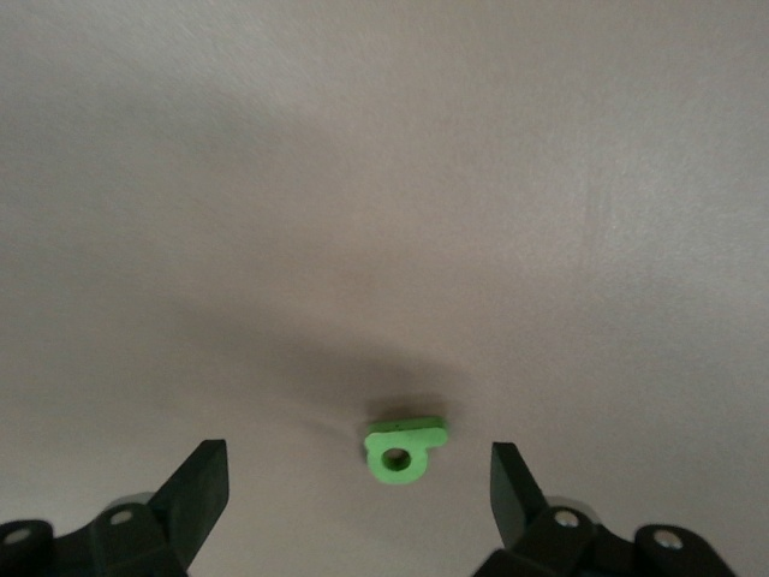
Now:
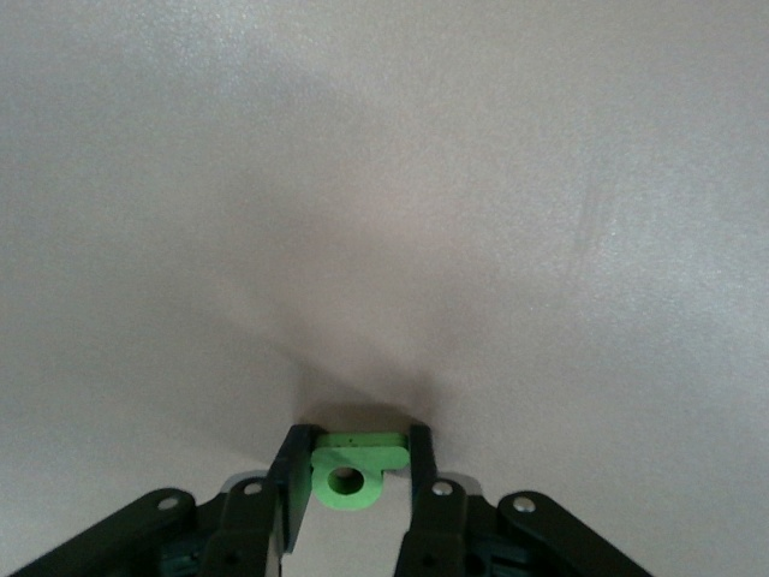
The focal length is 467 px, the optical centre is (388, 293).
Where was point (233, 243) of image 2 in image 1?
[301, 274]
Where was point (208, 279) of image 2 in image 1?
[283, 306]
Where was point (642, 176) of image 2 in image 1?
[632, 176]
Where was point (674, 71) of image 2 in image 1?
[648, 89]
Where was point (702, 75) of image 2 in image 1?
[671, 89]
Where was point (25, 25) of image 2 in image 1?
[121, 124]
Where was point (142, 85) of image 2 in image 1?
[214, 157]
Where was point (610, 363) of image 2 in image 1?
[626, 334]
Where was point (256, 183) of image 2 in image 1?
[314, 223]
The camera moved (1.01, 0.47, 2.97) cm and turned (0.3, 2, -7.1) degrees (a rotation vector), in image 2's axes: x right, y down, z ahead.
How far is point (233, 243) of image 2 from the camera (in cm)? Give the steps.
Same point in image 1: (301, 274)
Lens distortion: small
With the camera's turn undone = (301, 274) rotated by (-0.3, -2, 7.1) degrees = (287, 265)
Shift in x = 287 - 233 = 54 px
Pixels from centre = 287 - 388 = -101 px
Depth = (focal length * move right - pixels from centre * move ahead) / shift = (467 * 1.01 - (-101) * 2.97) / 54 = (471.67 - (-299.97)) / 54 = 771.64 / 54 = 14.3 cm
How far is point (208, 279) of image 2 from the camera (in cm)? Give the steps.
Same point in image 1: (283, 306)
Lens distortion: small
With the camera's turn undone = (283, 306) rotated by (-0.3, -2, 7.1) degrees = (265, 294)
Shift in x = 265 - 208 = 57 px
Pixels from centre = 265 - 388 = -123 px
Depth = (focal length * move right - pixels from centre * move ahead) / shift = (467 * 1.01 - (-123) * 2.97) / 57 = (471.67 - (-365.31)) / 57 = 836.98 / 57 = 14.7 cm
